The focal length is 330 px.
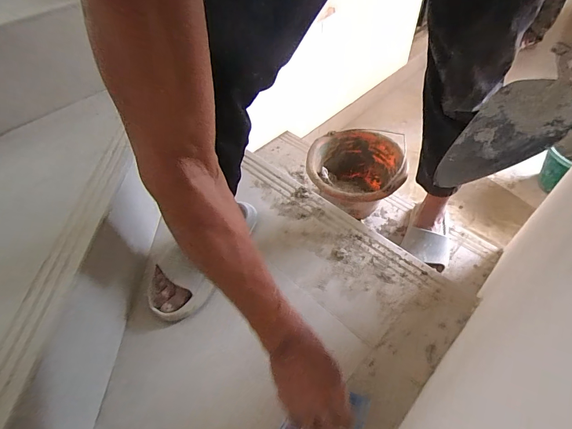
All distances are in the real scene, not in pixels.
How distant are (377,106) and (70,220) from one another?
1.351 meters

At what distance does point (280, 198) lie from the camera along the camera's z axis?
757mm

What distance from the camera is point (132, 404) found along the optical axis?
0.504 meters

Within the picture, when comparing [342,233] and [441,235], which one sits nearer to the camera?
[342,233]

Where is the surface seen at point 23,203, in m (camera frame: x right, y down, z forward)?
(-0.498, -0.021, 0.627)

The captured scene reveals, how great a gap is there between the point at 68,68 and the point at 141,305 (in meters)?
0.657

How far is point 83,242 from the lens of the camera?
474 mm

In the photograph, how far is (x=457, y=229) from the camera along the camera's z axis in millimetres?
896

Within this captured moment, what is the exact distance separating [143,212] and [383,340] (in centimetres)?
48.0

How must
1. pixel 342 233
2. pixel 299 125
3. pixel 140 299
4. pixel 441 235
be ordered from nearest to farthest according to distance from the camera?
pixel 140 299
pixel 342 233
pixel 441 235
pixel 299 125

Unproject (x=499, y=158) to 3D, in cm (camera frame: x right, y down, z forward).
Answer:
(20.3, -5.3, 31.5)

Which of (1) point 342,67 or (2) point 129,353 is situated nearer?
(2) point 129,353

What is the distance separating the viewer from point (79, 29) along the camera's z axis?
0.895 metres

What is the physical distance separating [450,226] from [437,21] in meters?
0.583

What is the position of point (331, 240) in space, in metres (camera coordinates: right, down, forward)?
(0.092, 0.054, 0.675)

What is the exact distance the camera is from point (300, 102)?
1179 mm

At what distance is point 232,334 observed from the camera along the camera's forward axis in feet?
1.848

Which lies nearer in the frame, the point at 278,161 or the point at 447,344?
the point at 447,344

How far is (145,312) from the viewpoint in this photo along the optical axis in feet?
1.906

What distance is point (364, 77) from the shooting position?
4.579 ft

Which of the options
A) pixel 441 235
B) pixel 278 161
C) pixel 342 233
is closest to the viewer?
pixel 342 233

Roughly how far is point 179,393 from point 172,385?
0.053ft

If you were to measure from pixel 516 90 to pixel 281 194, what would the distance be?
0.501 meters
